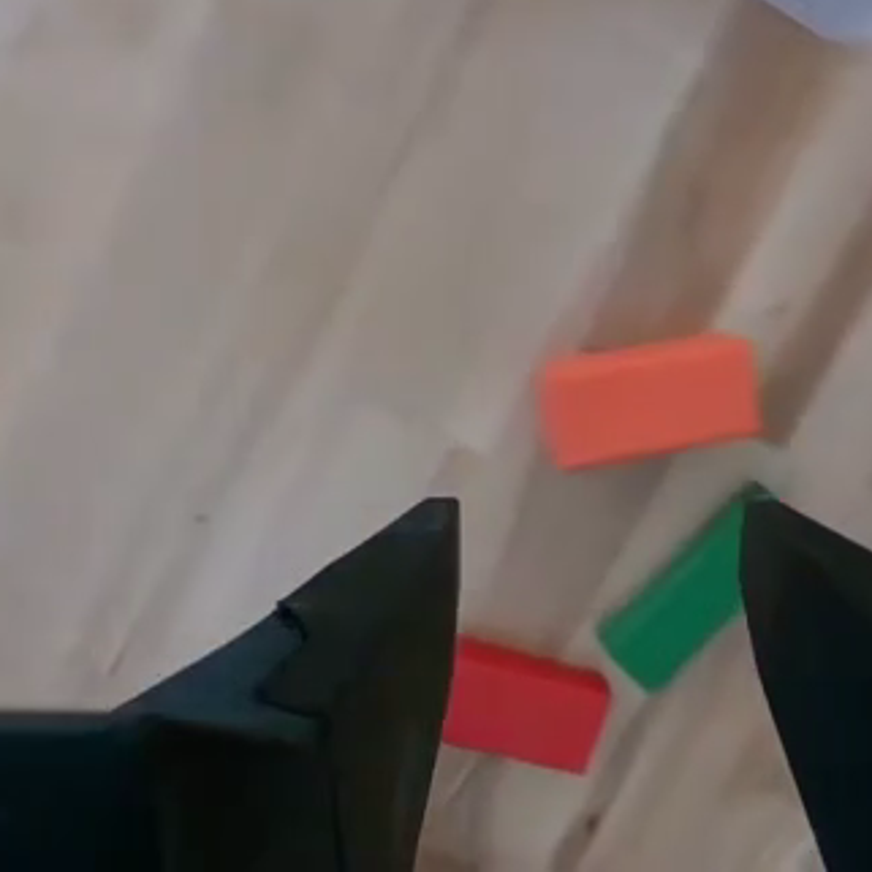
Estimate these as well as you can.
1. From the camera's perspective, is 'to the left of the green block at (677, 609)' a wrong description of where the red block at (528, 704) is?
No
2. Moving your eyes downward from the top of the picture, which do you hit first: the orange block at (650, 400) or the green block at (677, 609)?
The orange block
